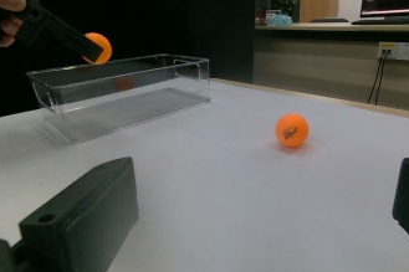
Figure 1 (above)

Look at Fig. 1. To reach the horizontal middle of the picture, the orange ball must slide left.
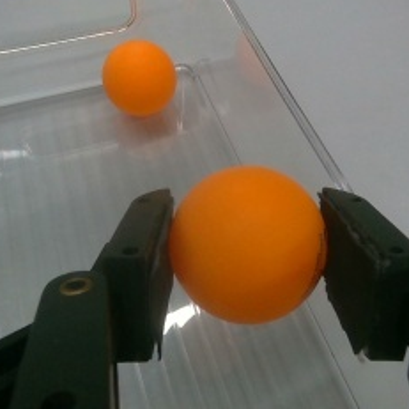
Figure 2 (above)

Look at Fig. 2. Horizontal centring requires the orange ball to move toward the right.
